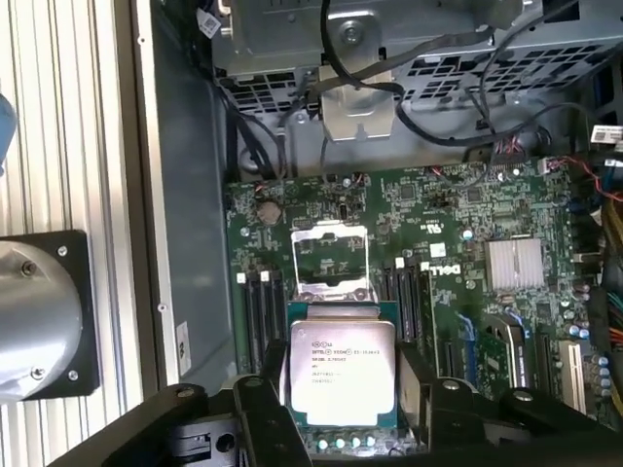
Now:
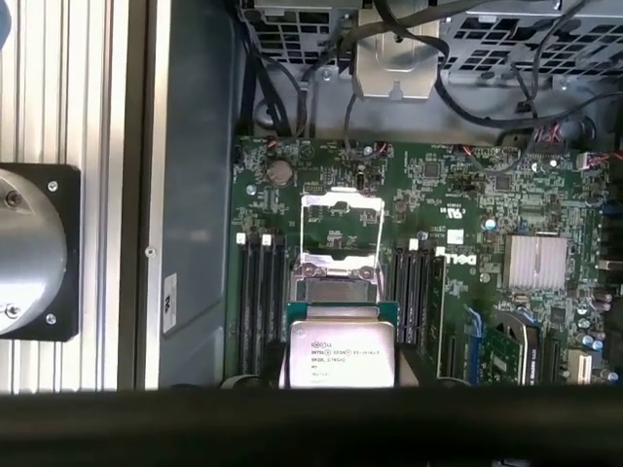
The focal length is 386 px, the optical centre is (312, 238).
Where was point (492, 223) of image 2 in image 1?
[469, 233]
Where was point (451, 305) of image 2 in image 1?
[442, 313]
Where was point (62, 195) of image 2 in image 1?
[72, 258]
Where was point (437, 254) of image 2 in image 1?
[422, 269]
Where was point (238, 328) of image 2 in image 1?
[249, 361]
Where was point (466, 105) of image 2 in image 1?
[430, 129]
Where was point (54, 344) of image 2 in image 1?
[79, 399]
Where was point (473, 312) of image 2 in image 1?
[464, 318]
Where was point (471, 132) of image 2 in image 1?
[439, 152]
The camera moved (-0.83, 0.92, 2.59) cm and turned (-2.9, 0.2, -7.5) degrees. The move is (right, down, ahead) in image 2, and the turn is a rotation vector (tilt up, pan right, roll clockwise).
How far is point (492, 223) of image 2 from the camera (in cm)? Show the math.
Match in image 1: (469, 233)
Lens distortion: small
With the camera's turn undone = (469, 233) rotated by (2.9, -0.2, 7.5) degrees = (468, 234)
Disparity in x = 468 - 492 = -24 px
Pixels from centre = 468 - 312 = 156 px
Depth = (focal length * move right - pixels from centre * move ahead) / disparity = (386 * (-0.83) - 156 * 2.59) / (-24) = (-320.38 - 404.04) / (-24) = -724.42 / (-24) = 30.2 cm
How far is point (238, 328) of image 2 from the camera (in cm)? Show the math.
Match in image 1: (249, 361)
Lens distortion: small
With the camera's turn undone = (249, 361) rotated by (2.9, -0.2, 7.5) degrees = (234, 331)
Disparity in x = 234 - 238 = -4 px, too small to triangulate
Depth ≈ 31.6 cm
